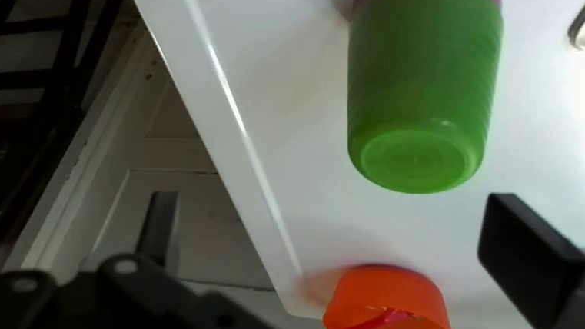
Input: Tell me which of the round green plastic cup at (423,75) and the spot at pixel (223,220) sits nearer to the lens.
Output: the round green plastic cup at (423,75)
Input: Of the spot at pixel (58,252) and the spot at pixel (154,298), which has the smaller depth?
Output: the spot at pixel (154,298)
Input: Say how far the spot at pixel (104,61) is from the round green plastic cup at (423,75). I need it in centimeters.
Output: around 134.6cm
